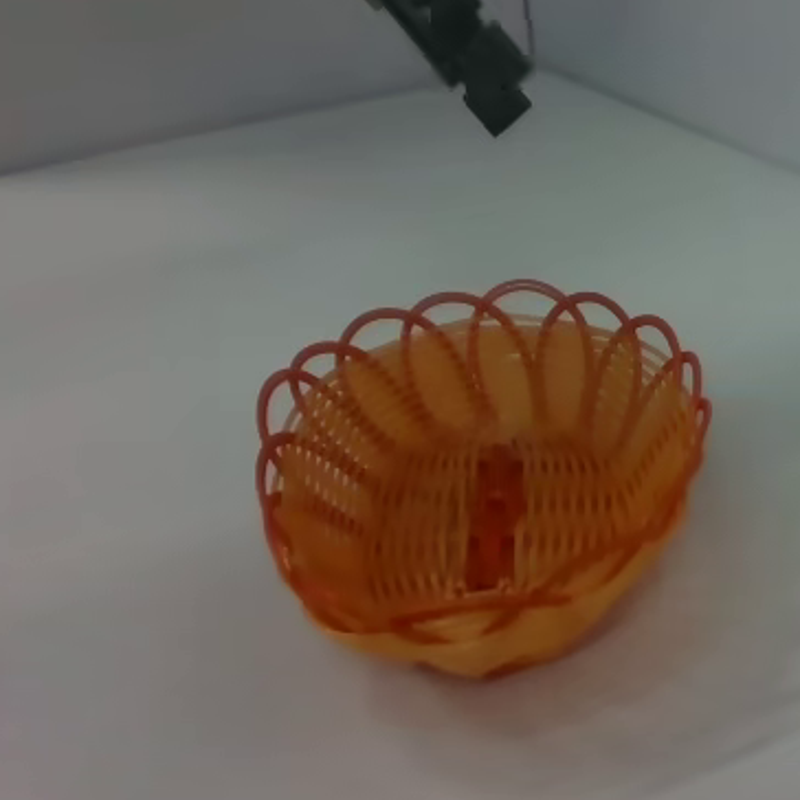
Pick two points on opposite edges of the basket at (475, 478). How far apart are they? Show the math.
Real size ≈ 13.1 cm
Edge pixels: (265, 518), (701, 447)
Apparent size = √((701 − 265)² + (518 − 447)²) = 442 px
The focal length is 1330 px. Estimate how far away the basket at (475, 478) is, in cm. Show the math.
Depth = focal length × real size / apparent size = 1330 × 13.1 / 442 = 39.4 cm
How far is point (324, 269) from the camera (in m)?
0.662
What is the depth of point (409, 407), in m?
0.449
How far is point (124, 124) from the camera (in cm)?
86.1
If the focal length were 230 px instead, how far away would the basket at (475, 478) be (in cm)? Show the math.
Depth = focal length × real size / apparent size = 230 × 13.1 / 442 = 6.8 cm
